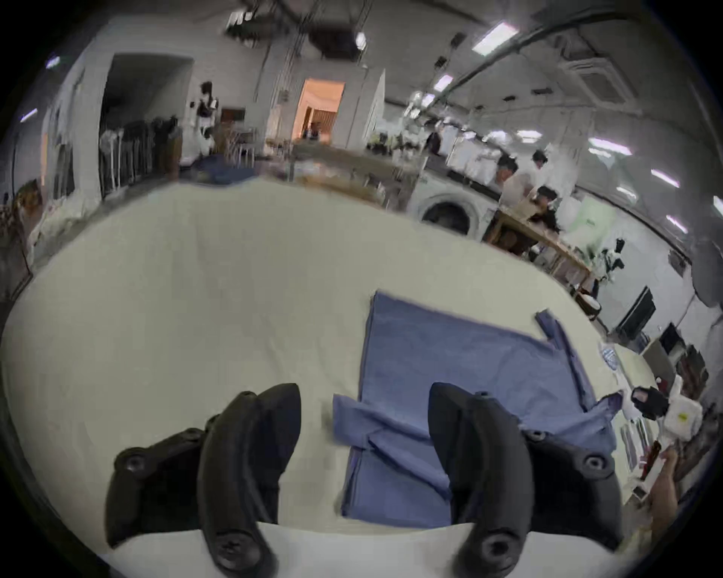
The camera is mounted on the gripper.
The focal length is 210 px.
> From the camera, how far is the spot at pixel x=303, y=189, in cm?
78.4 cm
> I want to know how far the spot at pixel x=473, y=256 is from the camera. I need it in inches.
27.8 in
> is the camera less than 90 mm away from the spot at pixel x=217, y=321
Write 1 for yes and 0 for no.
0
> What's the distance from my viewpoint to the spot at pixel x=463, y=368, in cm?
27.7 cm
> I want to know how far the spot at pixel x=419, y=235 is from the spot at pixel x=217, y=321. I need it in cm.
63.1 cm
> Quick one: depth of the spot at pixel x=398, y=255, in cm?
51.5 cm
